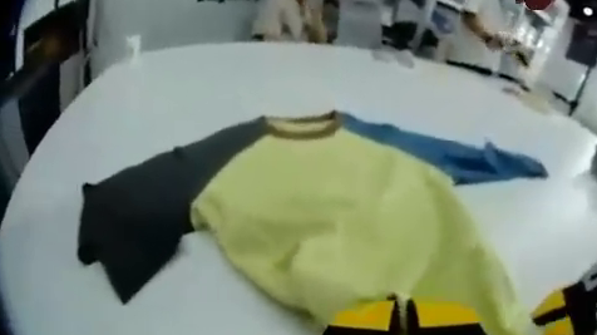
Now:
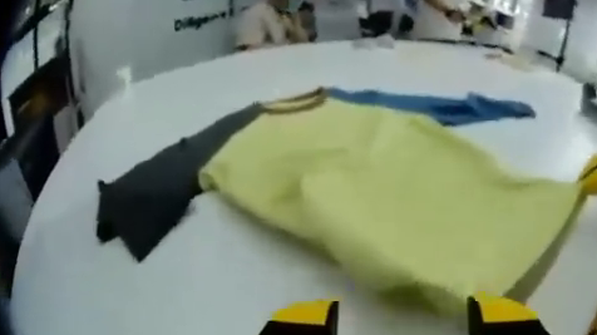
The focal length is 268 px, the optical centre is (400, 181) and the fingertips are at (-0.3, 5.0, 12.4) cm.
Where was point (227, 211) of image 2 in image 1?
[218, 261]
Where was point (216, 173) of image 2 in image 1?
[209, 209]
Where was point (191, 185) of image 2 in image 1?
[183, 216]
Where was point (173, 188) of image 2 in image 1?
[163, 216]
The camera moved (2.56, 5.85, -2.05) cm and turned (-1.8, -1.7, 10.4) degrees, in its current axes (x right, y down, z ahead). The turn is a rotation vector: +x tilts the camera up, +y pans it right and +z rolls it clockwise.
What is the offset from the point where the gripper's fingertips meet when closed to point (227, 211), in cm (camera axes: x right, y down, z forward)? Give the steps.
Match in image 1: (218, 261)
Lens distortion: too large to triangulate
Estimated depth ≈ 20.2 cm
Right of the camera ≈ -15.5 cm
Down from the camera ≈ 2.7 cm
Offset = (right, down, depth) − fingertips = (-15.5, 2.7, 20.2) − (-0.3, 5.0, 12.4) = (-15.2, -2.3, 7.8) cm
Is that point where the fingertips would close? no
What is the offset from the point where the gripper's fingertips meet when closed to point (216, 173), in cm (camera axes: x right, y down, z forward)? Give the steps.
Match in image 1: (209, 209)
Lens distortion: too large to triangulate
Estimated depth ≈ 22.8 cm
Right of the camera ≈ -19.0 cm
Down from the camera ≈ -0.8 cm
Offset = (right, down, depth) − fingertips = (-19.0, -0.8, 22.8) − (-0.3, 5.0, 12.4) = (-18.7, -5.8, 10.4) cm
Is that point where the fingertips would close? no
